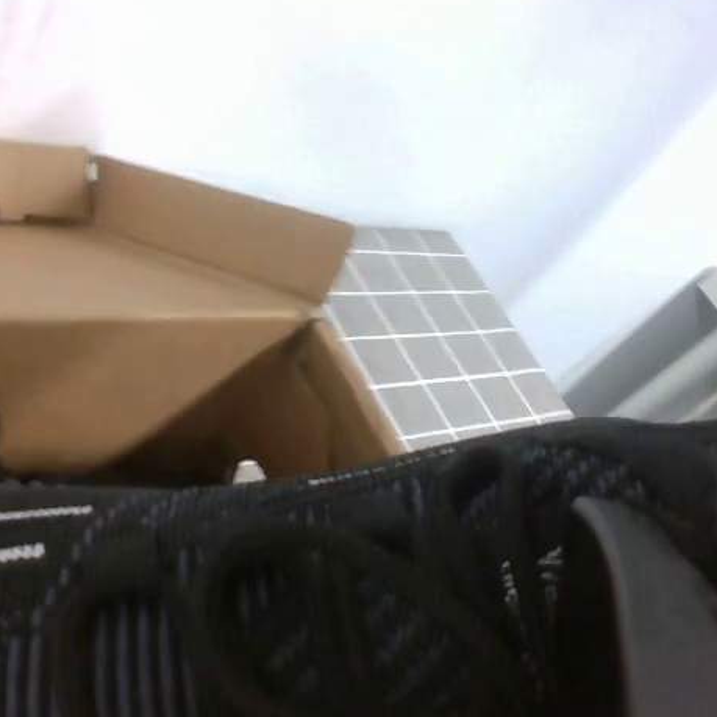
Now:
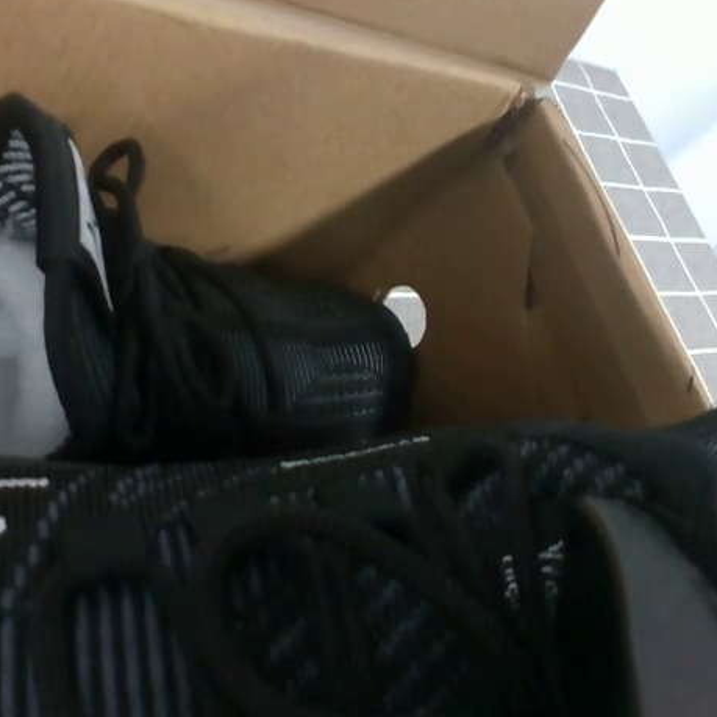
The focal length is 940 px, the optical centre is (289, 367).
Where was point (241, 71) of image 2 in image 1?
[71, 343]
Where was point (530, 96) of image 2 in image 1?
[308, 318]
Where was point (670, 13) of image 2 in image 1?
[492, 184]
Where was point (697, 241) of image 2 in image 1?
[536, 372]
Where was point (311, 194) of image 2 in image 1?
[152, 407]
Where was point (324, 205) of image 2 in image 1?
[165, 412]
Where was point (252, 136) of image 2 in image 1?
[91, 380]
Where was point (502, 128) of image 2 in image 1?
[293, 341]
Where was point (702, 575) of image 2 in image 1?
on the gripper
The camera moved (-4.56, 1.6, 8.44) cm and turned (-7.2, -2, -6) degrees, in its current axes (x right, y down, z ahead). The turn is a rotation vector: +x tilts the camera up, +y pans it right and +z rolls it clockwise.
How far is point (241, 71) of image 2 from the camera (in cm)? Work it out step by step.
Match in image 1: (71, 343)
Lens distortion: small
Without the rotation = (71, 343) rotated by (7.2, 2, 6) degrees = (113, 203)
Disparity in y = 203 − 71 = 132 px
Pixels from centre = 203 − 367 = -164 px
Depth = (focal length × move down − pixels from centre × move ahead) / disparity = (940 × 1.6 − (-164) × 8.44) / 132 = (1504 − (-1384.16)) / 132 = 2888.16 / 132 = 21.9 cm
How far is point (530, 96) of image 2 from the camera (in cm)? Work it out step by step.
Match in image 1: (308, 318)
Lens distortion: small
Without the rotation = (308, 318) rotated by (7.2, 2, 6) degrees = (353, 202)
Disparity in x = 353 − 530 = -177 px
Pixels from centre = 353 − 289 = 64 px
Depth = (focal length × move right − pixels from centre × move ahead) / disparity = (940 × (-4.56) − 64 × 8.44) / (-177) = (-4286.4 − 540.16) / (-177) = -4826.56 / (-177) = 27.3 cm
